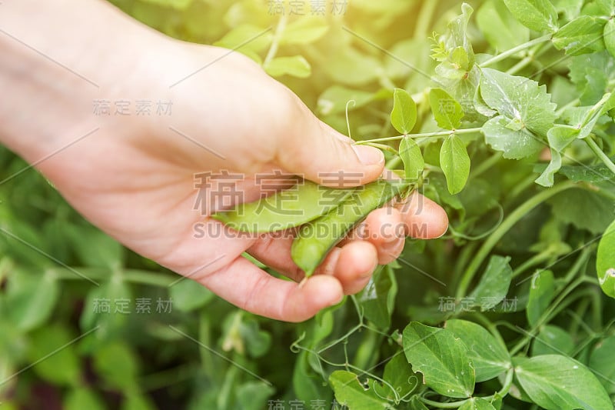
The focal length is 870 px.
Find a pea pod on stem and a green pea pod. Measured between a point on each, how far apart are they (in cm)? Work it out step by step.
Pea pod on stem: at (340, 222), depth ≈ 33.2 cm
Green pea pod: at (284, 208), depth ≈ 33.8 cm
Gap across the image ≈ 2.2 cm
Depth gap = 33.8 - 33.2 = 0.6 cm
Distance = √(gap across the image² + depth gap²) = √(2.2² + 0.6²) = 2.3 cm
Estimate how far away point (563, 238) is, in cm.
41.1
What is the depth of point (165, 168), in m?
0.349
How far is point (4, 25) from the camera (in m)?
0.347
